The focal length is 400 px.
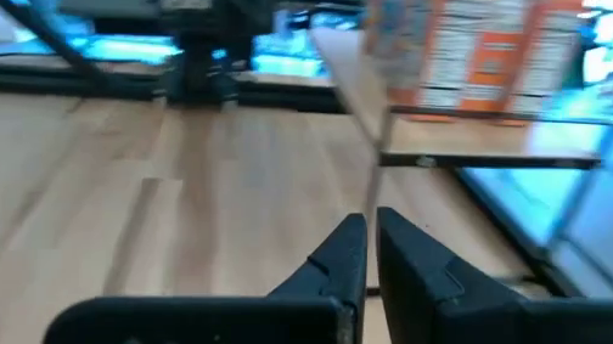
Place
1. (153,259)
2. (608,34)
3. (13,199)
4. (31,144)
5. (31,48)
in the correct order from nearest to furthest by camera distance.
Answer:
(153,259) → (13,199) → (31,144) → (31,48) → (608,34)

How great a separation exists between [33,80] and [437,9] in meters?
0.62

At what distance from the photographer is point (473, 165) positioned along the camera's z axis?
299mm

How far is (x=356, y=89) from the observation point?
39.0cm

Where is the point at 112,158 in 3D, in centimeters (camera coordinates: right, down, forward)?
(-23.8, -1.7, 50.2)

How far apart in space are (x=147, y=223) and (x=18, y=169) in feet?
0.58

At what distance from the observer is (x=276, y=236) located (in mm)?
415

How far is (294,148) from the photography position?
22.83 inches

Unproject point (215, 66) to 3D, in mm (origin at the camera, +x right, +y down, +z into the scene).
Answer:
(-147, -174, 649)

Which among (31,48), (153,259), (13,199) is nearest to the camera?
(153,259)

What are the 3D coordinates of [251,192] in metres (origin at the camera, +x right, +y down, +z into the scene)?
(-0.064, 0.024, 0.474)

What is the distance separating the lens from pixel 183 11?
0.44 meters

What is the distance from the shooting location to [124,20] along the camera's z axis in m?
0.88

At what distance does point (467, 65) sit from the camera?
331 millimetres

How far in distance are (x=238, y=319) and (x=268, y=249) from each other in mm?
369

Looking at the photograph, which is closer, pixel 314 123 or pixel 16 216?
pixel 16 216

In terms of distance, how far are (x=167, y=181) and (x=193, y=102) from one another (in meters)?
0.22

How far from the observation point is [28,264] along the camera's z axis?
35.1 cm

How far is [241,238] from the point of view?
40.6 centimetres

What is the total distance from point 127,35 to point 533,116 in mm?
859

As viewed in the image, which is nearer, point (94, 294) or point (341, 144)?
point (94, 294)

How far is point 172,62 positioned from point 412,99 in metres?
0.52

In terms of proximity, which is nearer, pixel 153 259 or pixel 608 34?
pixel 153 259
